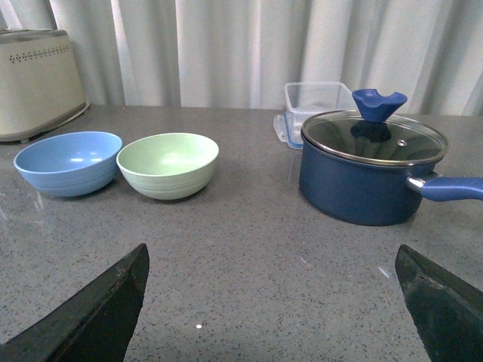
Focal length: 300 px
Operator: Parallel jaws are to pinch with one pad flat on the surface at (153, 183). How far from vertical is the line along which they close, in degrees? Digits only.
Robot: 76
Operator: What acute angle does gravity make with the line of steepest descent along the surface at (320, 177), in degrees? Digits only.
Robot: 3
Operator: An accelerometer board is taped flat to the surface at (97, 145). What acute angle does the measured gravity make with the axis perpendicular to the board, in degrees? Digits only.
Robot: 65
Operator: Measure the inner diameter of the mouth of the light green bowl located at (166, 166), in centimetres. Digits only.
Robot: 12.5
